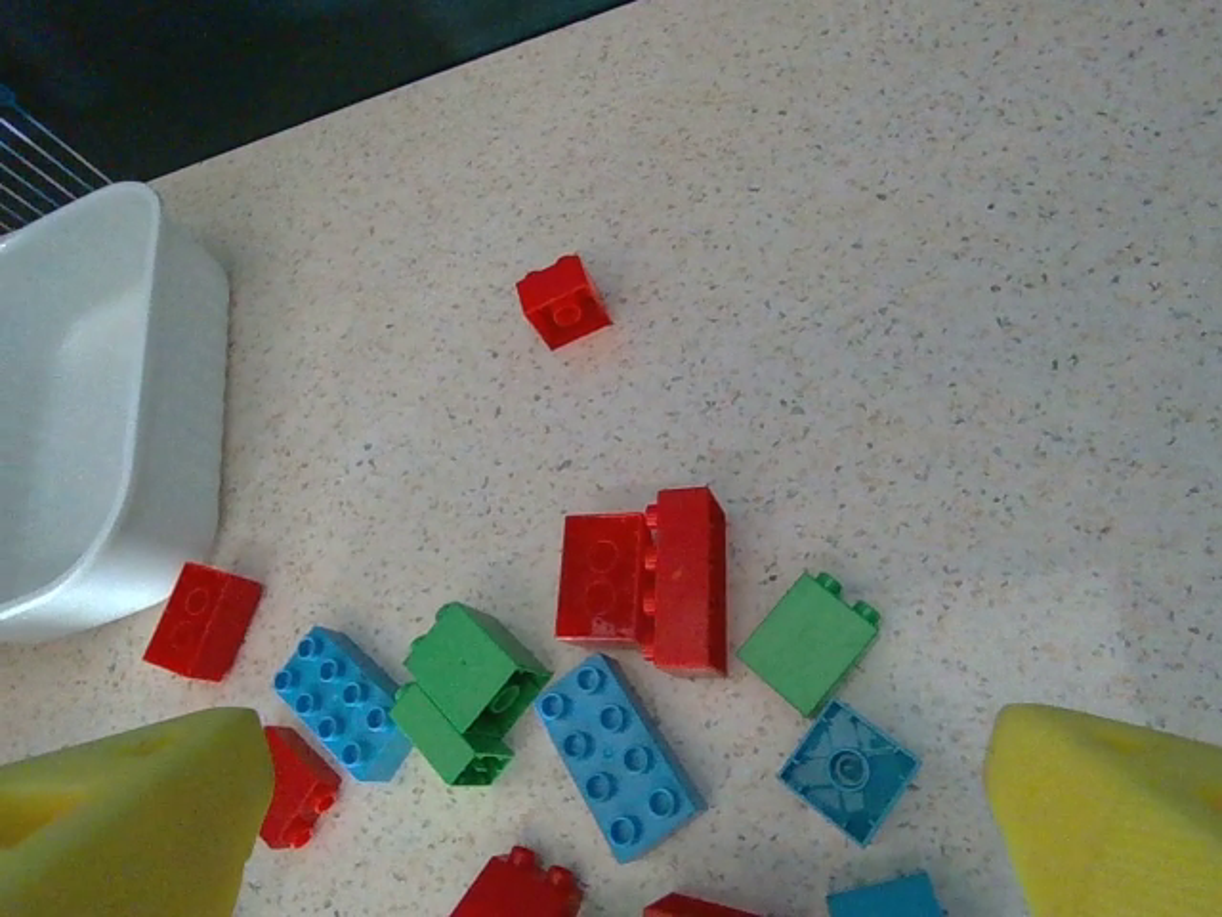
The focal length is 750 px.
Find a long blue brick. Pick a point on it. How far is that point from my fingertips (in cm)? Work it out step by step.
Where the fingertips would meet: at (624, 743), depth ≈ 9.3 cm
Long blue brick: at (619, 755), depth ≈ 25.7 cm
Ahead = object depth - fingertip depth = 25.7 - 9.3 = 16.4 cm
Right of the fingertips ≈ 0.1 cm
Down from the fingertips ≈ 6.5 cm
Straight-line distance = √(ahead² + right² + down²) = √(16.4² + 0.1² + 6.5²) = 17.6 cm
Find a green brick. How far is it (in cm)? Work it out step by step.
Position in the image: (810, 640)
Opposite edges: (772, 689), (844, 597)
Apparent span = √((844 - 772)² + (689 - 597)²) = 117 px
True span ≈ 3.9 cm
Distance from the camera = focal length × true span / apparent span = 750 × 3.9 / 117 = 25.0 cm
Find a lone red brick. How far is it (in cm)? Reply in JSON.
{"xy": [566, 302], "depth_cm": 32.8}
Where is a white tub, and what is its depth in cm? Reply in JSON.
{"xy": [96, 421], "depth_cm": 43.8}
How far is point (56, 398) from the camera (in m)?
0.457
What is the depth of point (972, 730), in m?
0.241
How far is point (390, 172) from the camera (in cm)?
44.1
